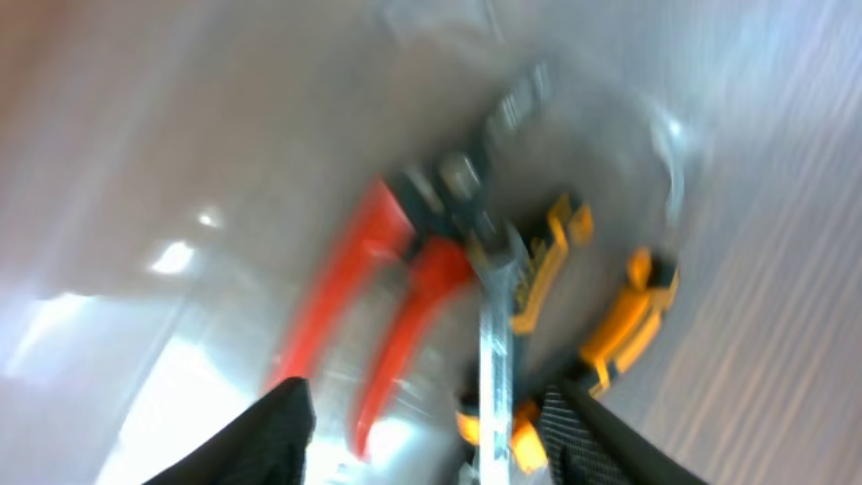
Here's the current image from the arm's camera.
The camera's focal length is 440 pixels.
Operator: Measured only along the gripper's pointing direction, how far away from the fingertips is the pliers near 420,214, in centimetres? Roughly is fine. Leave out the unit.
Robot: 8
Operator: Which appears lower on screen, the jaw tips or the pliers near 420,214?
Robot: the jaw tips
